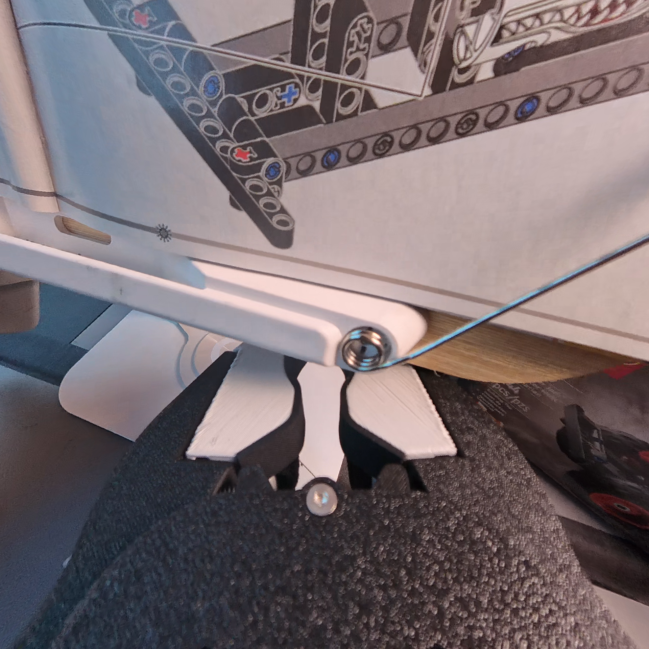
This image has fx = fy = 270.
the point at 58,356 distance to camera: 22.8 centimeters.
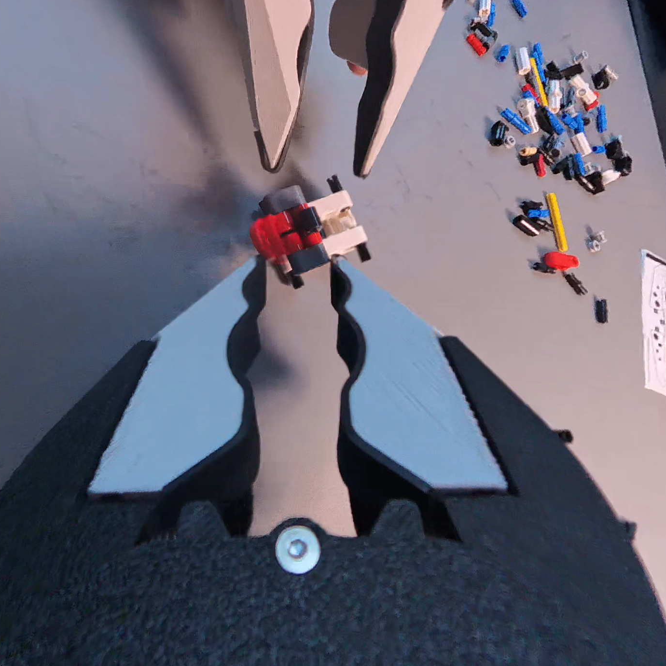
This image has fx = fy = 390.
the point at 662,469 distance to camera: 27.7 centimeters.
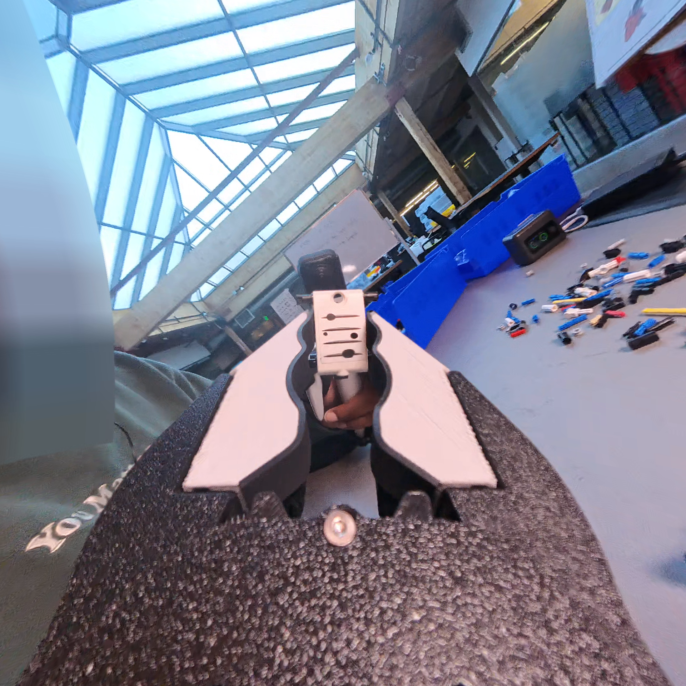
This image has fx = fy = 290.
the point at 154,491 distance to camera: 6.1 centimeters.
